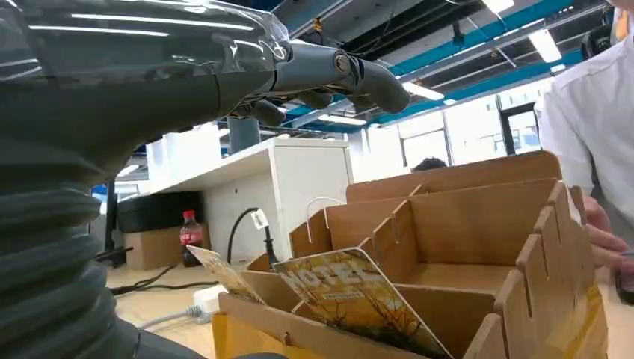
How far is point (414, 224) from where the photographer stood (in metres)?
0.238

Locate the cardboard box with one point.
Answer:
[448,253]
